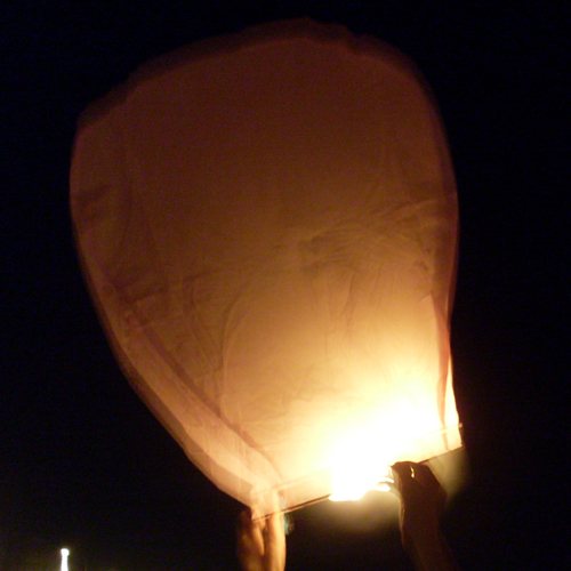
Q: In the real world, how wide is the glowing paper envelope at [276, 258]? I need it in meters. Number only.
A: 0.695
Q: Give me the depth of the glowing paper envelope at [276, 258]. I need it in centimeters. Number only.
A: 138.3
